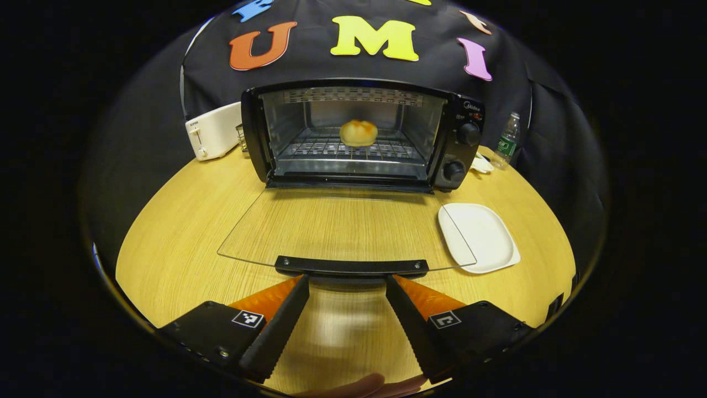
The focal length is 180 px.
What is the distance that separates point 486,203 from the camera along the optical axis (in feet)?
0.878

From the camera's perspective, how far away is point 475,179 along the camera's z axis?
0.328 meters

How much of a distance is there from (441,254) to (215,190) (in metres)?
0.419

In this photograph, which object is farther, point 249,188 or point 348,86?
point 249,188

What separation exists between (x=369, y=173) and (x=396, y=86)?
152 millimetres

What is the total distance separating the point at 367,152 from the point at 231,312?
30.8 cm

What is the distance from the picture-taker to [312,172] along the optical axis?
268mm

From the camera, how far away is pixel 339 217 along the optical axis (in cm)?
24.3

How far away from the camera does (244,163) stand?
362 mm

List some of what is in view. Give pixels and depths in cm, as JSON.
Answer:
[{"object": "oven", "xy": [362, 135], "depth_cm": 27.7}, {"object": "black door handle", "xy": [351, 267], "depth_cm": 14.6}]

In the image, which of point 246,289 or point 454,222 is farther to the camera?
point 454,222

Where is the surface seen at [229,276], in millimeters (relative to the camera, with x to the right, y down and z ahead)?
(-150, 103, 161)

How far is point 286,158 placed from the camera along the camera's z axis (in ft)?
0.913

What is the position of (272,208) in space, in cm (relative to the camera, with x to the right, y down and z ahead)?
(-12.2, 1.0, 25.4)

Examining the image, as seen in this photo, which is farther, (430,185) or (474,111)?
(430,185)

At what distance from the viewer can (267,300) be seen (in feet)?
0.302

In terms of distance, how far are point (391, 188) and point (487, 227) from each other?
179 mm

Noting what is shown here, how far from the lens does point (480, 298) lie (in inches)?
5.38
